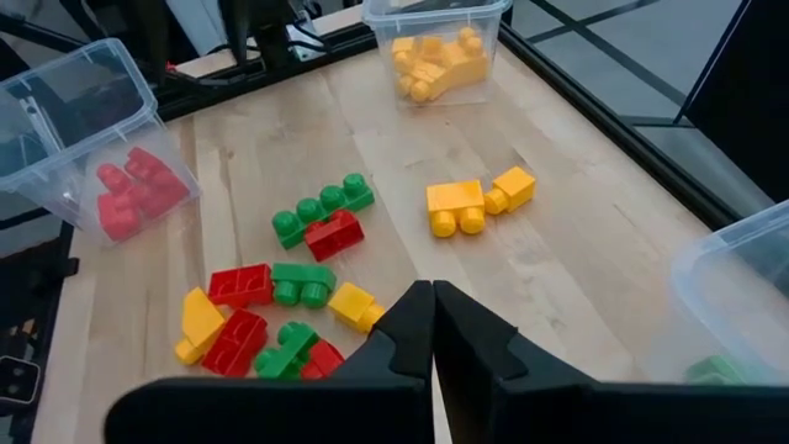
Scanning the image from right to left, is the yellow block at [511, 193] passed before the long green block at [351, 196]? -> yes
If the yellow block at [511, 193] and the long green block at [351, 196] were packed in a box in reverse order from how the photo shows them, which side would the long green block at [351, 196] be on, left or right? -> right
